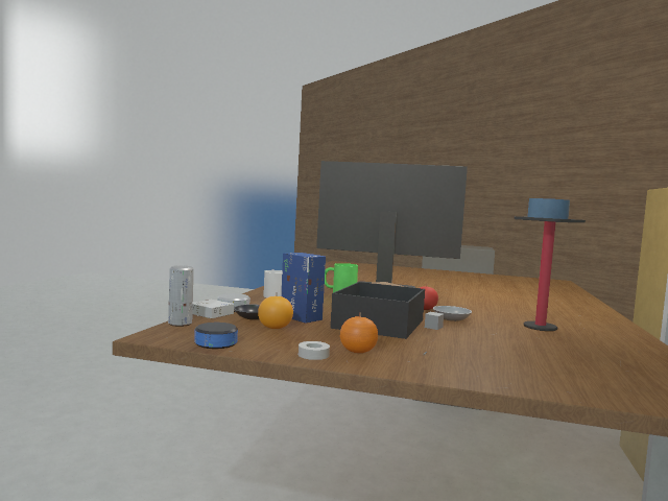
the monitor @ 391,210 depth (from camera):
6 feet
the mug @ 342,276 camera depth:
5 feet
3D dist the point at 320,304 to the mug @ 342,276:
1 foot
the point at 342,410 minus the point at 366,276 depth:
2 feet
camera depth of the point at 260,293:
5 feet
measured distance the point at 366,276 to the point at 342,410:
3 feet
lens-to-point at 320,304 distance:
4 feet
